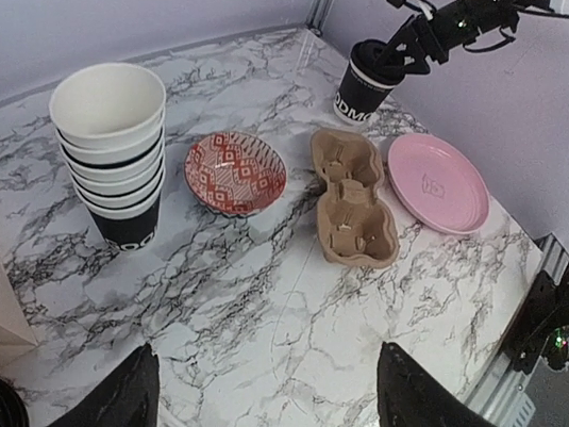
Side of the brown cup carrier the gripper is on (as seen in the image): left
To reach the brown cup carrier, the red patterned bowl @ 234,171 would have to move horizontally in the image, toward the right.
